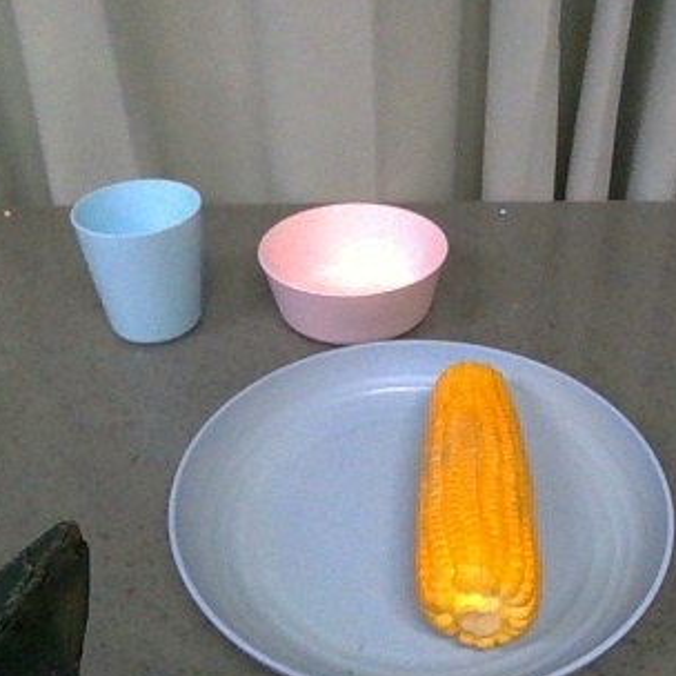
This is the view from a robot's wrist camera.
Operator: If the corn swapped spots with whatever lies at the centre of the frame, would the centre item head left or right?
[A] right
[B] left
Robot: [A] right
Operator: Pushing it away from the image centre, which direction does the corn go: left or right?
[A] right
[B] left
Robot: [A] right
